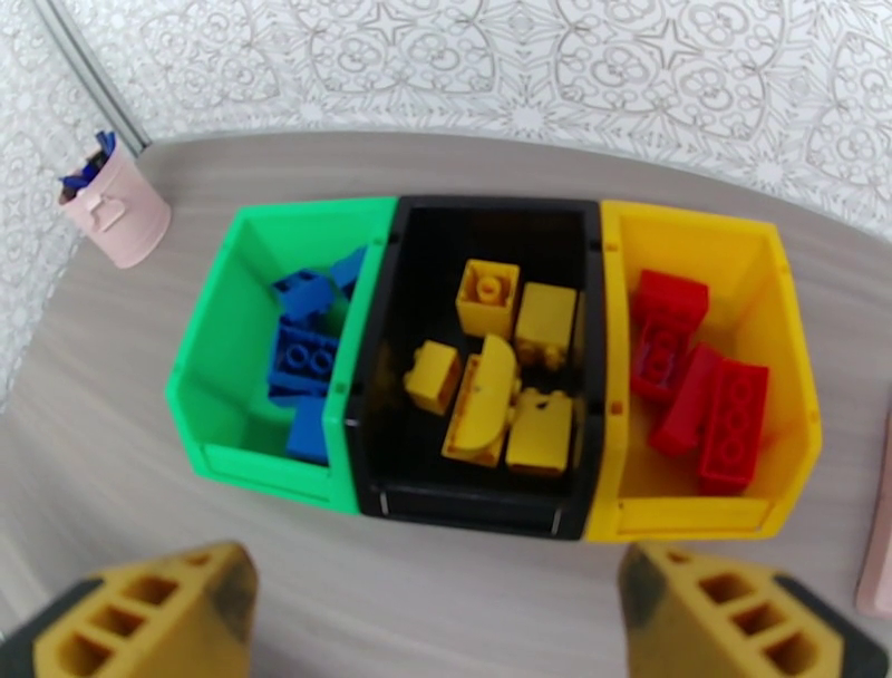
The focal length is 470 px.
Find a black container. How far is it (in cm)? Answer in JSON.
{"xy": [404, 481], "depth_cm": 22.9}
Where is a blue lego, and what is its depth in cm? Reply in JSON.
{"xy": [304, 446], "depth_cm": 25.8}
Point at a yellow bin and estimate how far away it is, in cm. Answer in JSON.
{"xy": [674, 514], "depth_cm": 20.0}
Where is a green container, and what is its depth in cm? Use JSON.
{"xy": [233, 432], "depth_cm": 30.2}
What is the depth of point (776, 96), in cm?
25.9
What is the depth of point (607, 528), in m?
0.208
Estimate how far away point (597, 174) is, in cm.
35.9
